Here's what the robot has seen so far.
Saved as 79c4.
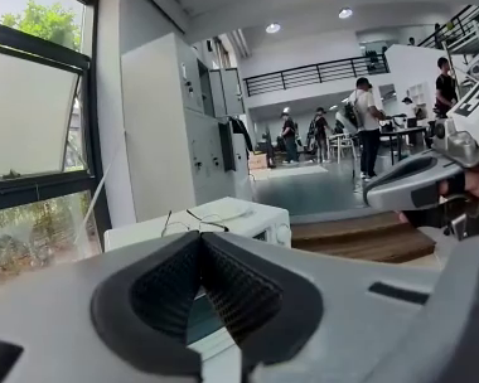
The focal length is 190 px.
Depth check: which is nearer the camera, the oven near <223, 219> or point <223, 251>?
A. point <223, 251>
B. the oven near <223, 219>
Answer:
A
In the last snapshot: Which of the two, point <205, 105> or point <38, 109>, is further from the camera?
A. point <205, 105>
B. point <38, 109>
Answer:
A
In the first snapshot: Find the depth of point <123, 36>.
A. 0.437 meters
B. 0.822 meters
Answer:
B
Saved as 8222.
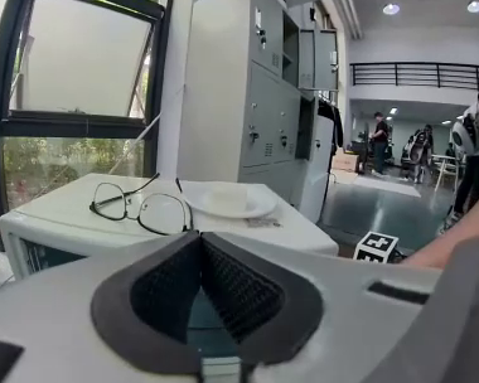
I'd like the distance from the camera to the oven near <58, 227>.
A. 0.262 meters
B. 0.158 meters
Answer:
B
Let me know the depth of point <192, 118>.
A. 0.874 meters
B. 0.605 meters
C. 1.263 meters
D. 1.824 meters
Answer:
A
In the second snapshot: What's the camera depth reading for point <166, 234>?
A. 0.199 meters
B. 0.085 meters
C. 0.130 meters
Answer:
A
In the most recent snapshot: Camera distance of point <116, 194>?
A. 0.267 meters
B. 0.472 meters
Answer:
A
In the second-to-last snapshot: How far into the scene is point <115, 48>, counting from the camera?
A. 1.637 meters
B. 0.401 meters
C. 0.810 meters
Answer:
C
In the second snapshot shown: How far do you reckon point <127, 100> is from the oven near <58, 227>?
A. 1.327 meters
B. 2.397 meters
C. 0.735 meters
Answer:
A
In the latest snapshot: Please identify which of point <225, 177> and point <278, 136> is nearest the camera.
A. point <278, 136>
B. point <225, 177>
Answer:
B
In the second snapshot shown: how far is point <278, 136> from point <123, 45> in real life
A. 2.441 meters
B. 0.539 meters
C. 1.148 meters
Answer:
C
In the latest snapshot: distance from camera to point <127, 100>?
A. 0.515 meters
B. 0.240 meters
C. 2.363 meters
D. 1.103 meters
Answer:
D
